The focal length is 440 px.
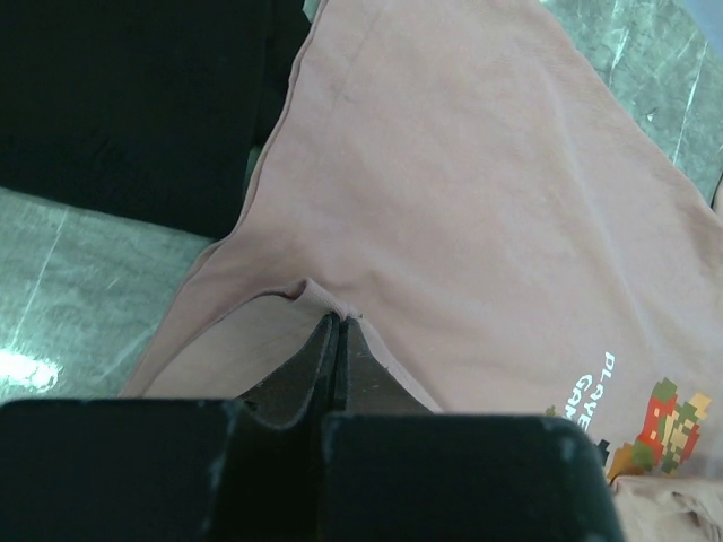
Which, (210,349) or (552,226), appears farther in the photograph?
(552,226)

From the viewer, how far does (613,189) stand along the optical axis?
33.0 centimetres

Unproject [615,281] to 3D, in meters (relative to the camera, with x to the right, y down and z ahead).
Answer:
(0.200, 0.006, 0.343)

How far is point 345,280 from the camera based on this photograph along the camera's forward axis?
0.24 metres

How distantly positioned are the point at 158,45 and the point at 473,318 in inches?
8.68

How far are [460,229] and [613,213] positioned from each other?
0.488 feet

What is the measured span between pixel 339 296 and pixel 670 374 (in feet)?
1.11

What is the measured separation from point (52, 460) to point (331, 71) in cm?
22.2

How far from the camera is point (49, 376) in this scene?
181 mm

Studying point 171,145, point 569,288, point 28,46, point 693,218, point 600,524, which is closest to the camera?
point 600,524

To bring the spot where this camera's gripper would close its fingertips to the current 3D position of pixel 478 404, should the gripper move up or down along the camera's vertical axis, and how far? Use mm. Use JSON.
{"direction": "down", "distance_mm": 69}

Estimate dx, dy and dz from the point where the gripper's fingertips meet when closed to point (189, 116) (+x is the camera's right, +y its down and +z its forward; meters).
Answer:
(-0.056, -0.075, 0.010)

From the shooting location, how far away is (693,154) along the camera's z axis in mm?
374

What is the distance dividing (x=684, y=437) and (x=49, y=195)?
0.53 metres

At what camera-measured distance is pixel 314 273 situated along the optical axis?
0.23m

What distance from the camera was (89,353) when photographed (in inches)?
7.35

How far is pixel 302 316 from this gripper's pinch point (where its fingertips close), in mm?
68

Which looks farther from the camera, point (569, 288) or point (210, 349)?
point (569, 288)

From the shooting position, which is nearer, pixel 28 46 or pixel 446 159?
pixel 28 46

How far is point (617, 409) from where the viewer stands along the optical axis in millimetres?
362

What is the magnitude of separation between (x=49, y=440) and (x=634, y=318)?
0.41 m

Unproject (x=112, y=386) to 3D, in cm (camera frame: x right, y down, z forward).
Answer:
(-10.8, 4.9, 19.2)

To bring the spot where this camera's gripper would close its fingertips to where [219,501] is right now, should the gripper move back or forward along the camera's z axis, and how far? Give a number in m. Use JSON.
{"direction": "back", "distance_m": 0.114}

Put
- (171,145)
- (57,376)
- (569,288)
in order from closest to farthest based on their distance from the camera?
(171,145), (57,376), (569,288)

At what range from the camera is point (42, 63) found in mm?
131

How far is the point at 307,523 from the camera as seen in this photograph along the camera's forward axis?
7.4 cm

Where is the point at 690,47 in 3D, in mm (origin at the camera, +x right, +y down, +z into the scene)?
(269, -184, 356)
